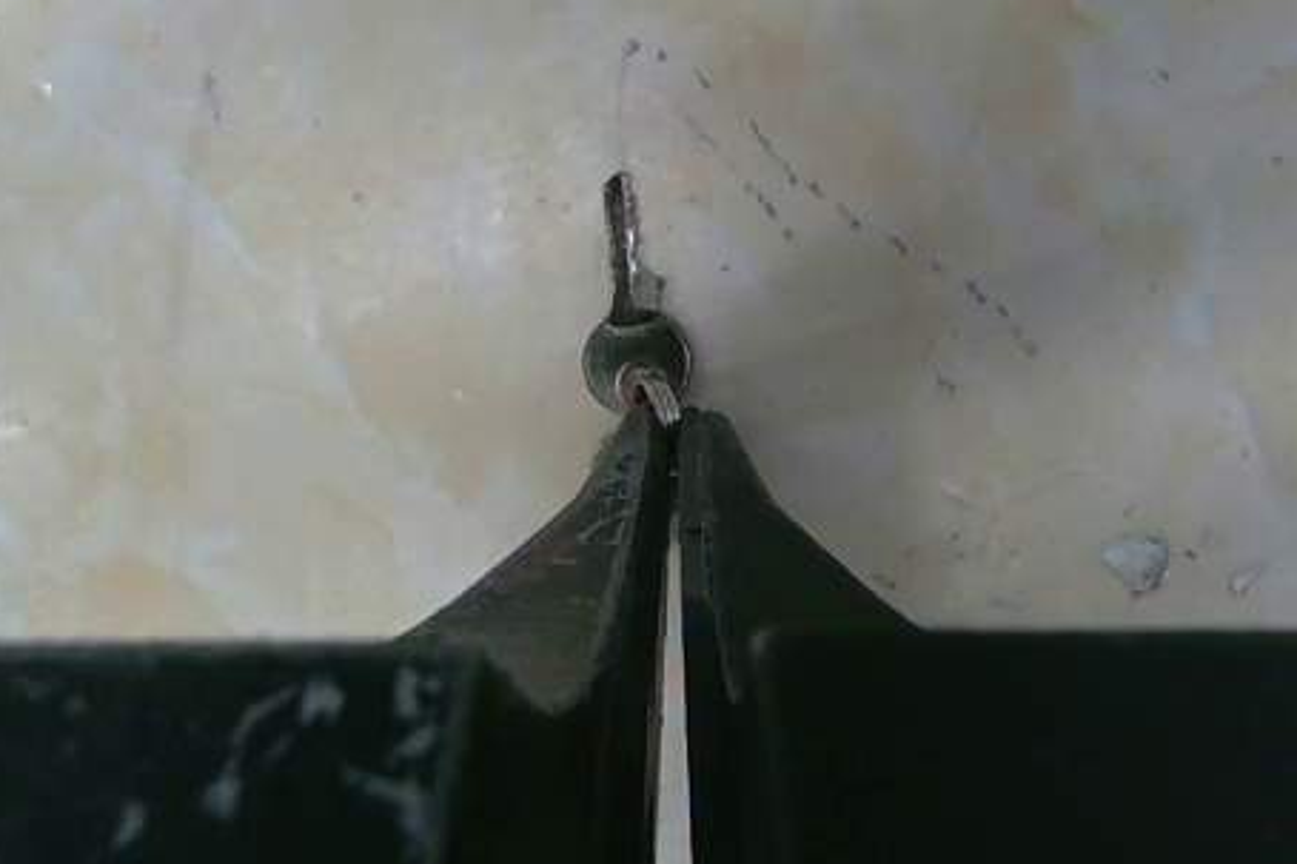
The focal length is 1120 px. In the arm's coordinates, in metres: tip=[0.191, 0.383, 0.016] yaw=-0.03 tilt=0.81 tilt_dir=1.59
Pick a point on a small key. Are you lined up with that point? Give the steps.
Small key: at (639, 363)
Where the gripper would land, going straight down: (687, 424)
Offset right in the image ≈ -0.006 m
Offset up in the image ≈ 0.009 m
Image right, in the arm's axes = (cos(yaw), sin(yaw)) = (cos(-0.03), sin(-0.03)) = (1.000, -0.030)
Image up, in the arm's axes = (-sin(yaw), cos(yaw)) = (0.030, 1.000)
Move = offset right × image right + offset up × image up = -0.006 × (1.000, -0.030) + 0.009 × (0.030, 1.000) = (-0.006, 0.009) m
New position = tip + move = (0.191, 0.383) + (-0.006, 0.009) = (0.185, 0.392) m
Distance to move = √((-0.006)² + 0.009²) = 0.011 m
Lined up (within 0.02 m)? 0.011 < 0.02, so yes
